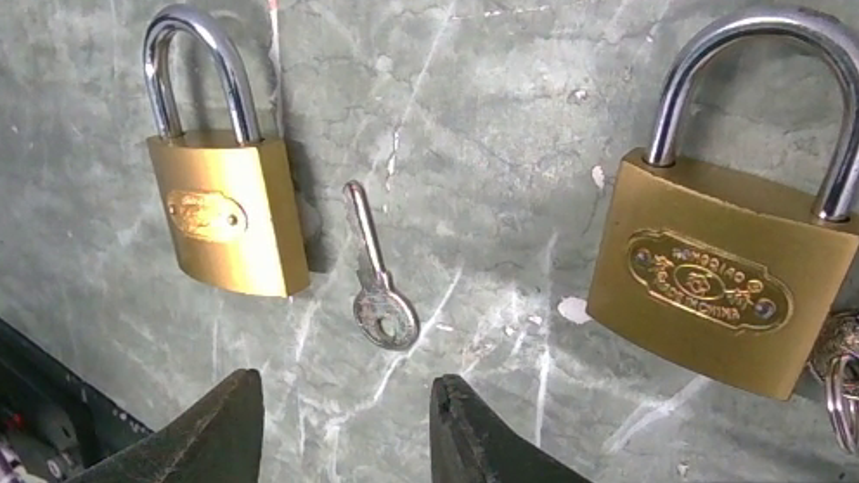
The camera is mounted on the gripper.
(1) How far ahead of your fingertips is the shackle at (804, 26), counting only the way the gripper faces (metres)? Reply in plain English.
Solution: Close to 0.010 meters.
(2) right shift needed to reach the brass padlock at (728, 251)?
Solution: Yes
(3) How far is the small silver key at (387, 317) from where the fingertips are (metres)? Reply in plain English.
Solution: roughly 0.044 meters
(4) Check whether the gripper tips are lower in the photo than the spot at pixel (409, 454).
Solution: No.
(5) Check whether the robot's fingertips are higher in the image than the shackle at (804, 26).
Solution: No.
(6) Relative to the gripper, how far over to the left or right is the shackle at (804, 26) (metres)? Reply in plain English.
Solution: Close to 0.063 meters right.
